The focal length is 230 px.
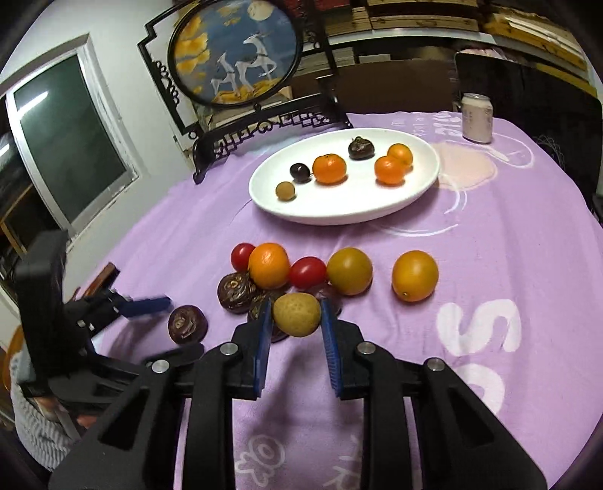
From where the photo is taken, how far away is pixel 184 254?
0.290m

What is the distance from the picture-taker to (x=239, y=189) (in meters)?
0.390

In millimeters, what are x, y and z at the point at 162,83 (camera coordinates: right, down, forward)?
(-327, -392, 381)

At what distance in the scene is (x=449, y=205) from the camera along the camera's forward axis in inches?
8.45

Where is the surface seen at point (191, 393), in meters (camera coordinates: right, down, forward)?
(-0.038, 0.052, 0.063)

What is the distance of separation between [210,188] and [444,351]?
49.3cm

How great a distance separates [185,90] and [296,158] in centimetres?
34.0

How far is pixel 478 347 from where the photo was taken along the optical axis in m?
0.110

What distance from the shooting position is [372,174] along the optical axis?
0.959 feet

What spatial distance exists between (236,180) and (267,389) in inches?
14.79

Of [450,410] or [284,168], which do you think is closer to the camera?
[450,410]

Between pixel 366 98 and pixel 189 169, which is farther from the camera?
pixel 189 169

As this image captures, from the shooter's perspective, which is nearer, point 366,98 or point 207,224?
point 207,224

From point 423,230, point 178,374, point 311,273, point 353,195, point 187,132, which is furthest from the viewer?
point 187,132

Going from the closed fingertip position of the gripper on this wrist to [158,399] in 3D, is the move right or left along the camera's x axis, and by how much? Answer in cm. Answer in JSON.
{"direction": "left", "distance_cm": 4.4}

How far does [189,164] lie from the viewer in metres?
1.367

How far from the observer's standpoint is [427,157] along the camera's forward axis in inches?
9.97

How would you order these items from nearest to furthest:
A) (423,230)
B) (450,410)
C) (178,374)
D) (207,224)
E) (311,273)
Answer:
(450,410) < (178,374) < (311,273) < (423,230) < (207,224)

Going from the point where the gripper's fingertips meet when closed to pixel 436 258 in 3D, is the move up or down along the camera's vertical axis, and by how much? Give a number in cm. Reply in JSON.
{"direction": "up", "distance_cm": 2.6}

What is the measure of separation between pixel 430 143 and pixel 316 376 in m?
0.395

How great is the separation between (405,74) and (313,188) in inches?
38.40

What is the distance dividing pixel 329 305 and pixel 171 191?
57.4cm

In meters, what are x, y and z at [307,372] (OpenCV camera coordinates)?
(0.006, 0.087, 0.143)

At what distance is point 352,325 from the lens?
0.318 feet

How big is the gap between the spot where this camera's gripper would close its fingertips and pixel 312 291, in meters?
0.040

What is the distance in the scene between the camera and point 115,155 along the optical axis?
3.227 feet

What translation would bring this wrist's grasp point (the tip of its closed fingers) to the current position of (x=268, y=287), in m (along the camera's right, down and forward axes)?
(-0.026, -0.002, 0.062)
